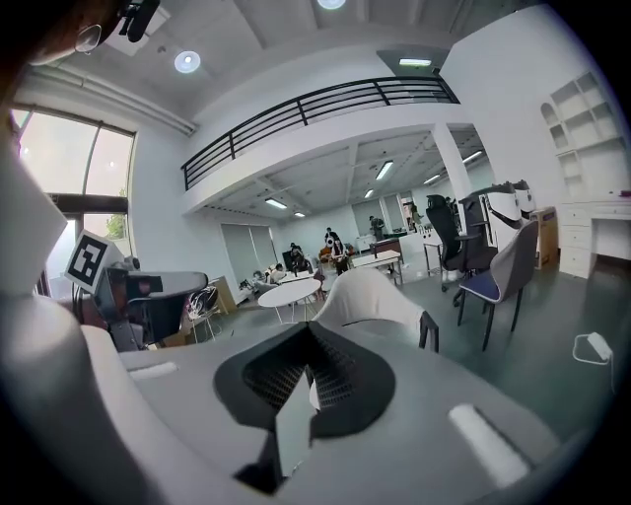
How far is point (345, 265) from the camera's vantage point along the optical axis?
3956mm

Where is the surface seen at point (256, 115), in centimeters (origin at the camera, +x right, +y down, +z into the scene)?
(-107.0, -253.1, 215.5)

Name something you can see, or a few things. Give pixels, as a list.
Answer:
- railed balcony [316,103]

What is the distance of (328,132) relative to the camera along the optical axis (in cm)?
189.1

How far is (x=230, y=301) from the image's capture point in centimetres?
348.0

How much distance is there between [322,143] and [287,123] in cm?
92.0

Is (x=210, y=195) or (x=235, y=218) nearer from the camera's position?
(x=210, y=195)

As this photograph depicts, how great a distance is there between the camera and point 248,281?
4.634 m

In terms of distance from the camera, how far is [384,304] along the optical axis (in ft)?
2.110

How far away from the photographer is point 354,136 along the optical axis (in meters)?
1.857

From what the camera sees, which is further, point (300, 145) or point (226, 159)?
point (226, 159)

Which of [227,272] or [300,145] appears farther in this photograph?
[227,272]

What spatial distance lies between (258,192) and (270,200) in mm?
375

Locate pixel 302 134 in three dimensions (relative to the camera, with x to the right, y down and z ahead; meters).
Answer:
(-0.174, -1.770, 1.958)

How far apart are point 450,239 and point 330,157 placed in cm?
257.5

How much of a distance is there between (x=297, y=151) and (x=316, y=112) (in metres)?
0.933

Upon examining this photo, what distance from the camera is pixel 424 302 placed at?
4.577 feet

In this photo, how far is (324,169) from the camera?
10.714ft
